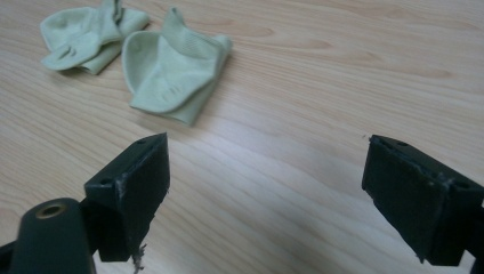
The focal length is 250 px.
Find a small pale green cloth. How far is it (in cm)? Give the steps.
Location: (174, 58)
Opposite edges: (123, 45), (216, 83)
Size in the image = sqrt((216 - 123)^2 + (83 - 45)^2) = 100 px
Physical size ≈ 7.7 cm
Depth = focal length * physical size / size in the image = 250 * 7.7 / 100 = 19.2 cm
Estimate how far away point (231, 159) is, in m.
0.157
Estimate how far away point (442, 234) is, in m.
0.065
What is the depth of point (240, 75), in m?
0.194
